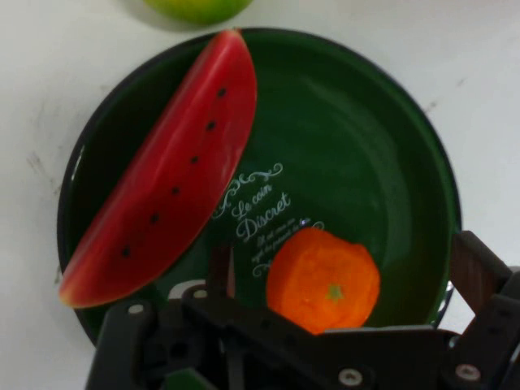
**Question:** Need depth of the orange at (324, 280) from the camera. Use millimetres. No need to be exact.
**Answer:** I'd say 250 mm.

**Question:** depth of the watermelon slice at (166, 196)
Use millimetres. No need to be exact.
**Answer:** Maybe 246 mm.

**Question:** What is the direct line distance between the watermelon slice at (166, 196) and the orange at (324, 280) in millimetres? No need to be exact.
**Answer:** About 90 mm.

